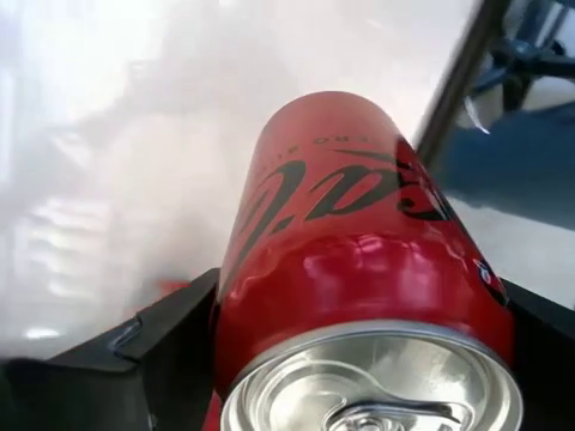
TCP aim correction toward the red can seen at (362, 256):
0.0 inches right / 1.0 inches up
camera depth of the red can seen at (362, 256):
2.6 inches
